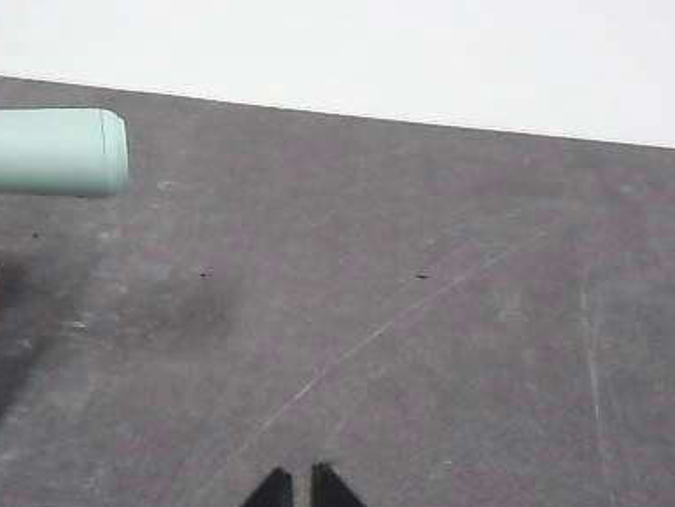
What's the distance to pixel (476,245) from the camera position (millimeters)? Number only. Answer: 512
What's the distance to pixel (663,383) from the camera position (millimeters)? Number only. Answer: 395
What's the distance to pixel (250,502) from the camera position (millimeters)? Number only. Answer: 105
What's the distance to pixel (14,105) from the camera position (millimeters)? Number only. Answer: 640
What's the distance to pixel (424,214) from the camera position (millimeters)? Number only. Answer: 546
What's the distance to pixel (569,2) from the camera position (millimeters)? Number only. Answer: 675
